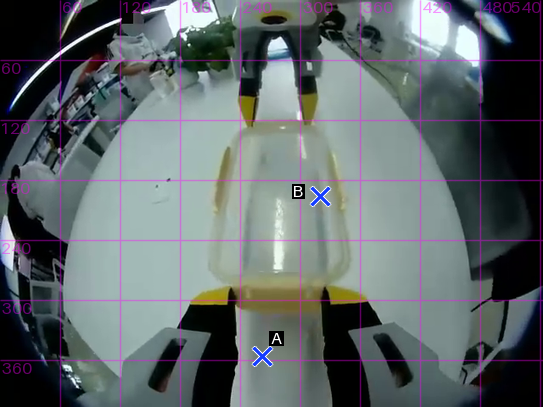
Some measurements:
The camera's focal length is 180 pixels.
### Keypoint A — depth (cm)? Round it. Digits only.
17

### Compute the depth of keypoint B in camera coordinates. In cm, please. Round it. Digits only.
22

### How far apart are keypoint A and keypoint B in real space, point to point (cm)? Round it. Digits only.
23

